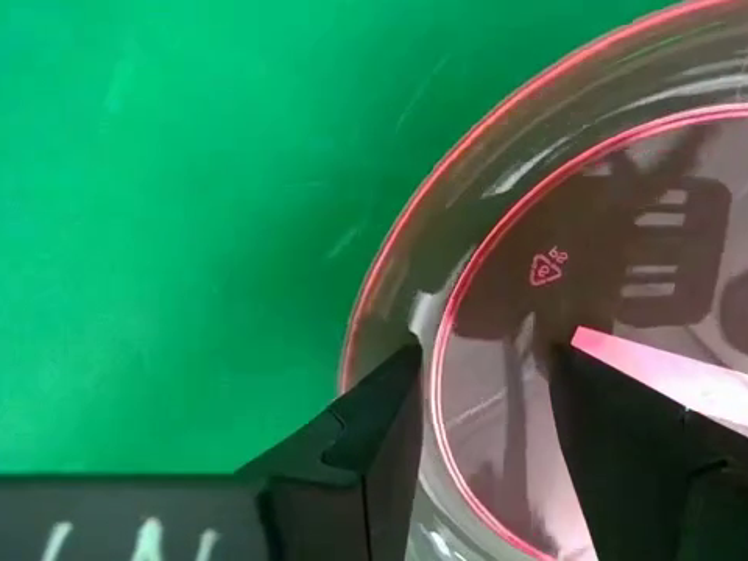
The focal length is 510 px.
In this picture, the translucent pink plate @ (x=714, y=234) is left of the gripper or right?
right
What is the distance between the camera and the translucent pink plate @ (x=714, y=234)? Report lengths in inches. Just the number.
4.0
